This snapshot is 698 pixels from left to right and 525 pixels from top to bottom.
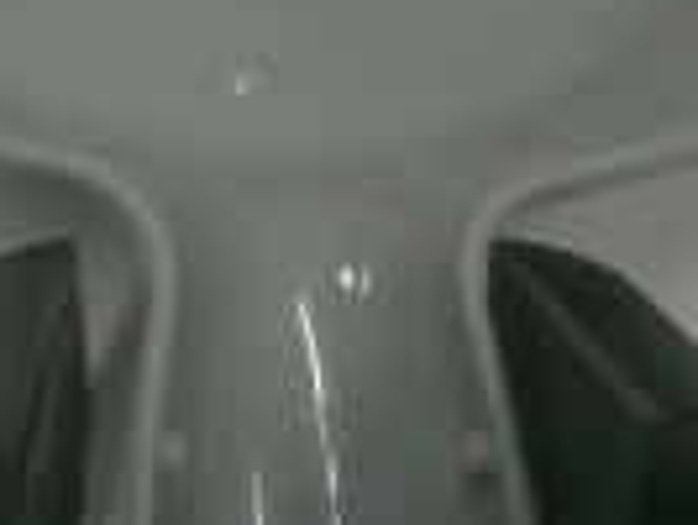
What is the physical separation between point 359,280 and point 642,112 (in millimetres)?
40

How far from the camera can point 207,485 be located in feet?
0.278

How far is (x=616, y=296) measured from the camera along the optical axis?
91 millimetres

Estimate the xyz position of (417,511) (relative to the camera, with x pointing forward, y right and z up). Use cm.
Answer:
(8.5, 0.5, -1.8)

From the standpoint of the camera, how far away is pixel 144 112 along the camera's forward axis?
124 millimetres

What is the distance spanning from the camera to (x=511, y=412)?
91 millimetres

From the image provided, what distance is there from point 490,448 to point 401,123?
0.051 m

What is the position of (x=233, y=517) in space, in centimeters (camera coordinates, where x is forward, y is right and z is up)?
(8.3, -0.9, -1.9)

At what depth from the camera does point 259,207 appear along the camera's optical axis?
10.4 centimetres

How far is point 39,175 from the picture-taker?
0.115 meters

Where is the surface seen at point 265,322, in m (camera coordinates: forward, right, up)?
(0.093, -0.007, -0.005)

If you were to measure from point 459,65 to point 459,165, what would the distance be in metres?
0.023

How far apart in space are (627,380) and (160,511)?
0.112 ft

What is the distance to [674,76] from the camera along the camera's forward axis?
12.8 centimetres

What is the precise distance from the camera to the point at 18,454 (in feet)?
0.231

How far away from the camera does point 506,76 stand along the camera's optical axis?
0.136 metres
